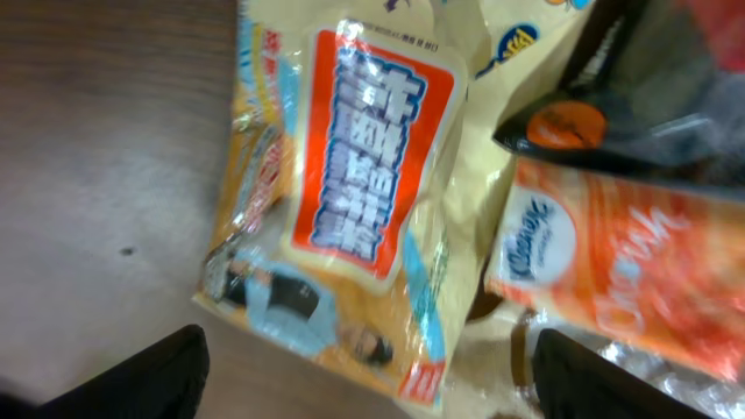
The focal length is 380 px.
The gap between the jaw tips and the orange packet located at (605, 268) is about 3 in.
